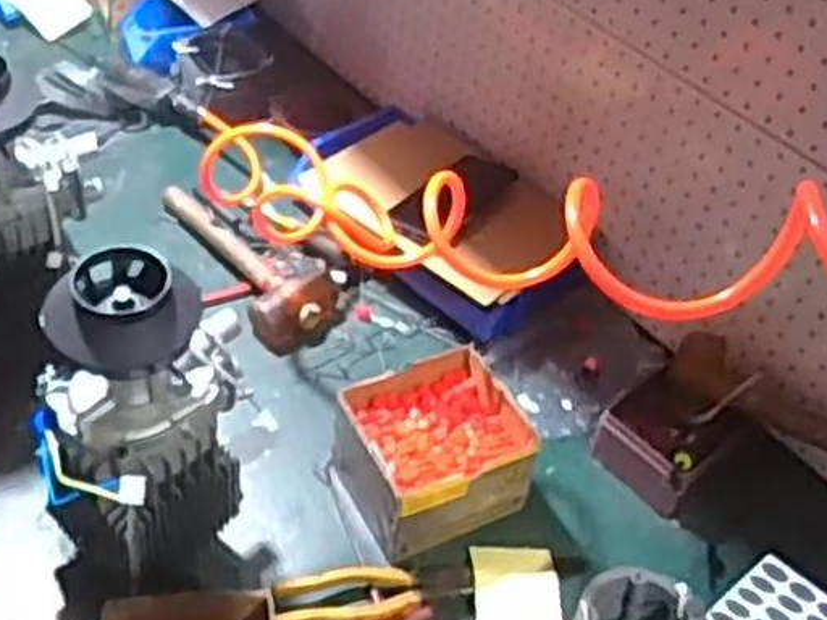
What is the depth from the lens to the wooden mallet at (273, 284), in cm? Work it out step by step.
Edge pixels: (174, 186), (295, 354)
True span parallel to the image plane ≈ 24.2 cm
Apparent span = sqrt((295 - 174)^2 + (354 - 186)^2) = 207 px
Focal length ≈ 1030 px
Distance from the camera = focal length * true span / apparent span = 1030 * 24.2 / 207 = 120.4 cm
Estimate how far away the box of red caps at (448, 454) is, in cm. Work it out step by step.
Edge pixels: (343, 487), (519, 407)
True span parallel to the image plane ≈ 18.5 cm
Apparent span = sqrt((519 - 343)^2 + (487 - 407)^2) = 193 px
Distance from the camera = focal length * true span / apparent span = 1030 * 18.5 / 193 = 98.7 cm
